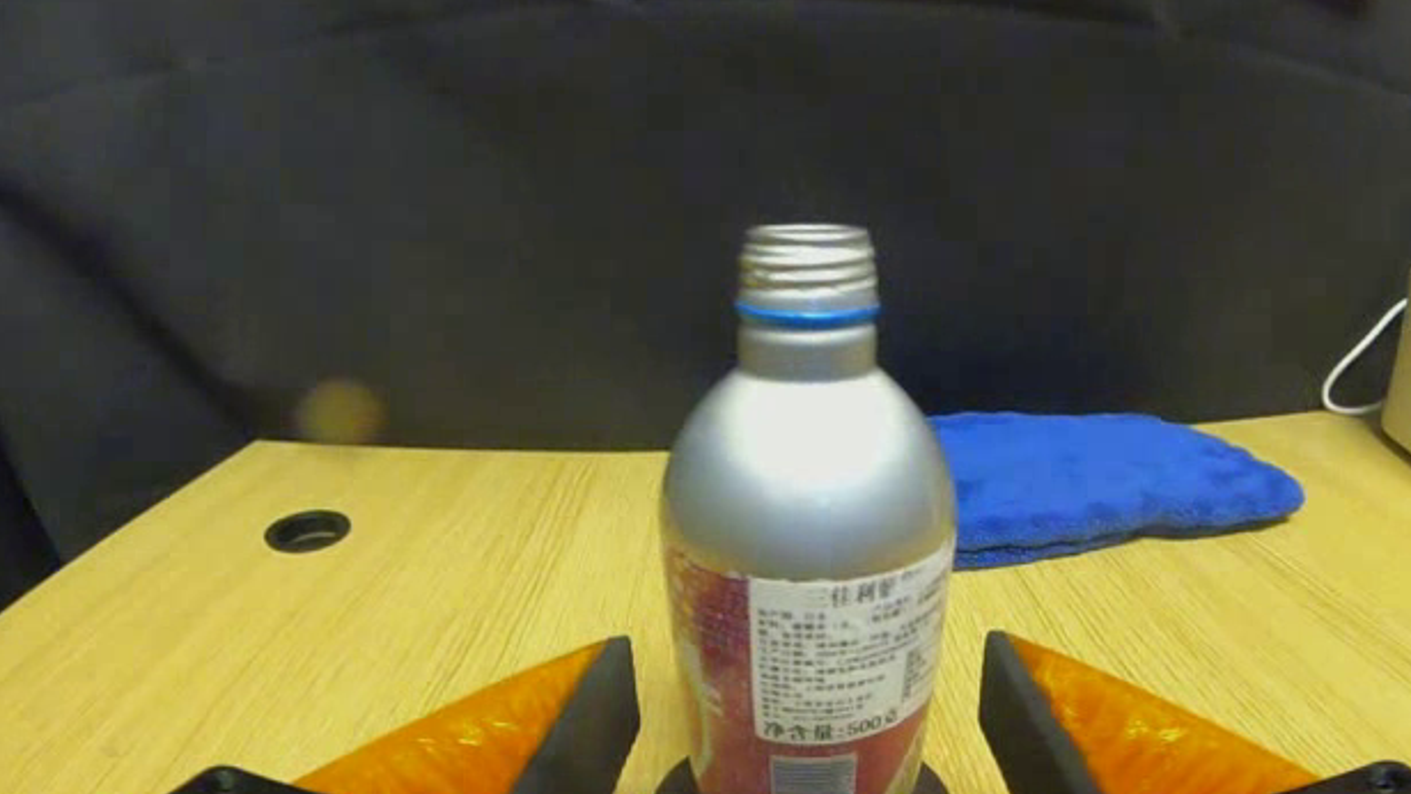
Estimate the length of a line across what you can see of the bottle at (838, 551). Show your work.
True size ≈ 4.7 cm
Edge pixels: (666, 551), (953, 551)
Apparent size = 953 − 666 = 287 px
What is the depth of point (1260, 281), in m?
0.416
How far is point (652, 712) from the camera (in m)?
0.210
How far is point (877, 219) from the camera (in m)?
0.371
